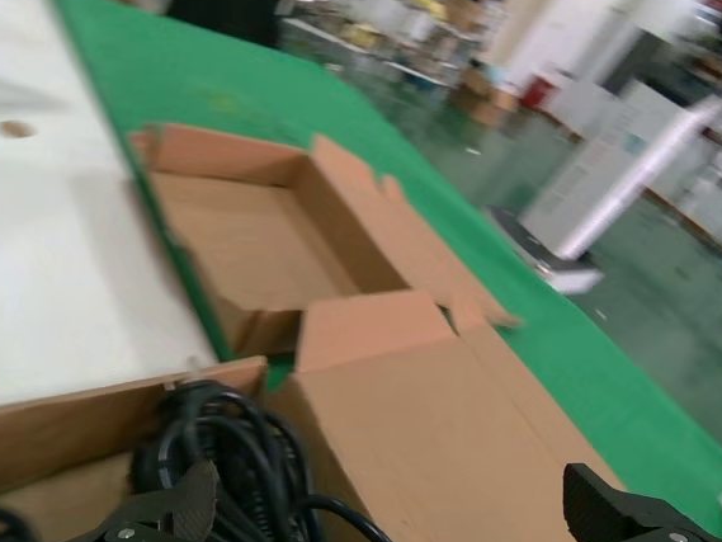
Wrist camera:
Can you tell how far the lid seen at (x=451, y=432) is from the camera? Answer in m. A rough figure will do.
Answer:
0.36 meters
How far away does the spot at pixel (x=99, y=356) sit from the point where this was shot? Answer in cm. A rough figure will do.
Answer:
32 centimeters
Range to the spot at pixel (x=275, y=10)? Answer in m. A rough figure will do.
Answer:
2.20 meters
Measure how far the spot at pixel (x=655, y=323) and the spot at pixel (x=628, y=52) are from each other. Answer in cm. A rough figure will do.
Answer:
410 centimeters
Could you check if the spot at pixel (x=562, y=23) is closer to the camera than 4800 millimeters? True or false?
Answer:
False
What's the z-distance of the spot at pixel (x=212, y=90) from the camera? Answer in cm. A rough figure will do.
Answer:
72 centimeters
